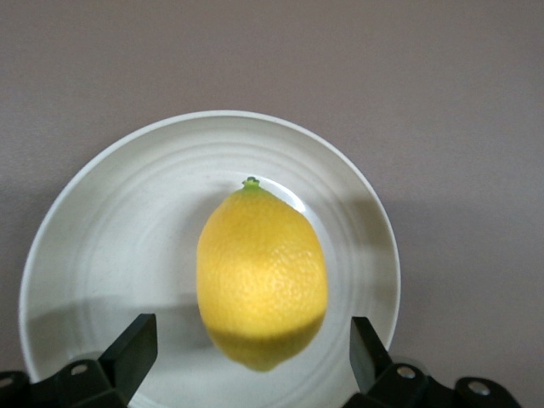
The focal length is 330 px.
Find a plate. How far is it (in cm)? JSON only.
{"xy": [93, 255], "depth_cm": 16.5}
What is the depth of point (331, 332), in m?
0.204
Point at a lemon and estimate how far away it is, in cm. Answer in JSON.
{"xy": [262, 276], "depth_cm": 13.3}
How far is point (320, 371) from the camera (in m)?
0.201
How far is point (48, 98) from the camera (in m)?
0.168
